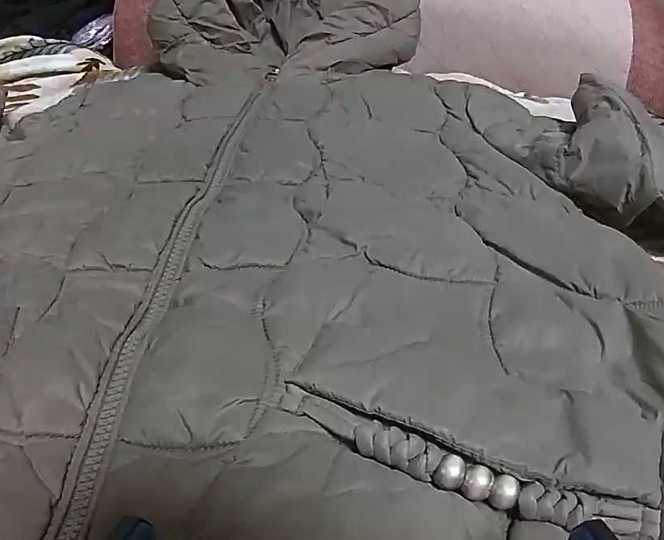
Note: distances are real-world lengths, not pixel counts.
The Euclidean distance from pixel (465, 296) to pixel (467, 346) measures 3.2 cm.
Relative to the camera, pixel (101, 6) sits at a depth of 66.3 cm.
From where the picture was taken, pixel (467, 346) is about 18.8 cm away.
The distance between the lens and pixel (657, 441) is 15.0 cm.
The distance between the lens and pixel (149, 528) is 9.5 cm.
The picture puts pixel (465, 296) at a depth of 21.5 cm.
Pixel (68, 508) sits 12.8 cm from the camera.
